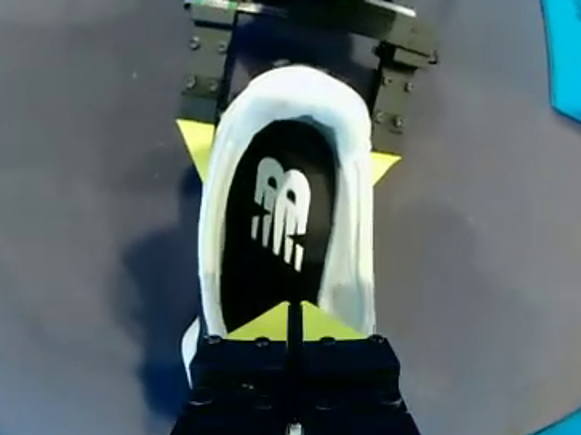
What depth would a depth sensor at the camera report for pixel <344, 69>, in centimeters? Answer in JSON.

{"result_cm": 21}

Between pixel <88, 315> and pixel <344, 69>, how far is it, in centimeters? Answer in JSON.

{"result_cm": 26}

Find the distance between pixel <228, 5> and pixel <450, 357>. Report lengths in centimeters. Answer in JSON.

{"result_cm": 31}

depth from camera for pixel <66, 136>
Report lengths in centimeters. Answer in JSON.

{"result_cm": 20}

